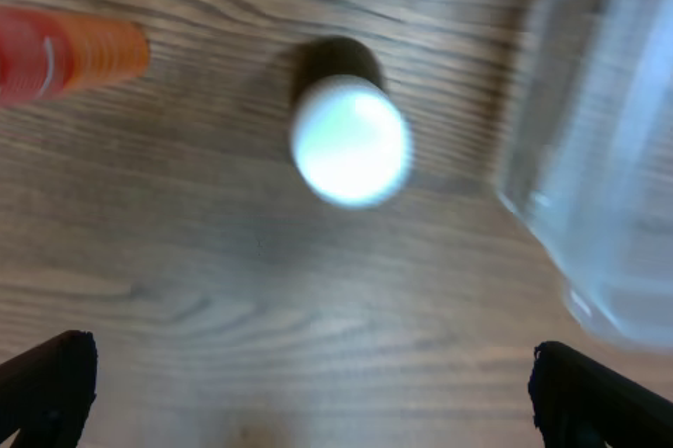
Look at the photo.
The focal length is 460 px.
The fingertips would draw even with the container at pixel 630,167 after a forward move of 5.5 inches.
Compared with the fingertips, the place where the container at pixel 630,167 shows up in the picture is higher.
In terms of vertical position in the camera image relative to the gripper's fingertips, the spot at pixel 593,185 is further up.
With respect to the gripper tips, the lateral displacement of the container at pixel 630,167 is 6.3 inches to the right.
